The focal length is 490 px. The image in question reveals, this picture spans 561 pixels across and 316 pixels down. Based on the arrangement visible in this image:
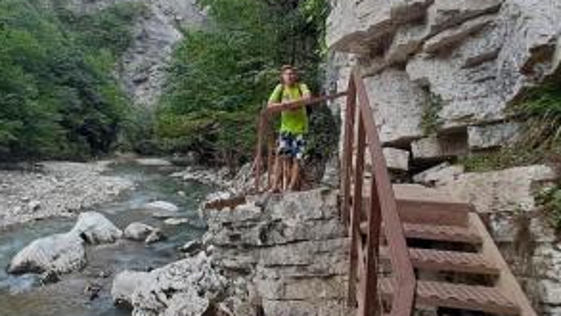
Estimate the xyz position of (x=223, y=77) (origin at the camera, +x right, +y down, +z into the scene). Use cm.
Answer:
(-175, -238, 1430)

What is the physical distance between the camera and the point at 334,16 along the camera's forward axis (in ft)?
26.0

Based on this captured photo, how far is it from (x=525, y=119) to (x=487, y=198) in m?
1.07

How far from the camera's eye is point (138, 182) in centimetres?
2060

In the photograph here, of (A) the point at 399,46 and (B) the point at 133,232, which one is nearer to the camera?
(A) the point at 399,46

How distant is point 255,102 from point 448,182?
30.7 feet

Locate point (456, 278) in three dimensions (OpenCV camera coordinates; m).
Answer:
(1.21, 0.84, 3.62)

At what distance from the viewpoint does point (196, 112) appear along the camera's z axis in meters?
15.5

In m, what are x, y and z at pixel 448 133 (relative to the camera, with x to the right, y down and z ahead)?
(1.77, -0.27, 5.46)

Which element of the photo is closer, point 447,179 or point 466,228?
point 466,228

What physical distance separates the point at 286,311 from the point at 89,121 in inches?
1103

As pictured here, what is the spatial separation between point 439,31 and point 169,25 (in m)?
51.5

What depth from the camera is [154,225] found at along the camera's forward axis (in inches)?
503

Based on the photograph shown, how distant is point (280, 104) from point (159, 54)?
47.4m

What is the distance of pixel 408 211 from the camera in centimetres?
392

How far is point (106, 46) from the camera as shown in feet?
151

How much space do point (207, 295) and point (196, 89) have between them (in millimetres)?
11040

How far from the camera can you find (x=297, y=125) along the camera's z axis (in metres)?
5.90

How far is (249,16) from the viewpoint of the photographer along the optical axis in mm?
13311

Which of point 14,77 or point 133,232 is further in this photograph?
point 14,77

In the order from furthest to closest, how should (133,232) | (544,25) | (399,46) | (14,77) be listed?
(14,77)
(133,232)
(399,46)
(544,25)

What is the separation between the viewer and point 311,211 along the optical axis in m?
4.23

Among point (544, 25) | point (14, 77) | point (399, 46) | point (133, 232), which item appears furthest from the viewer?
point (14, 77)
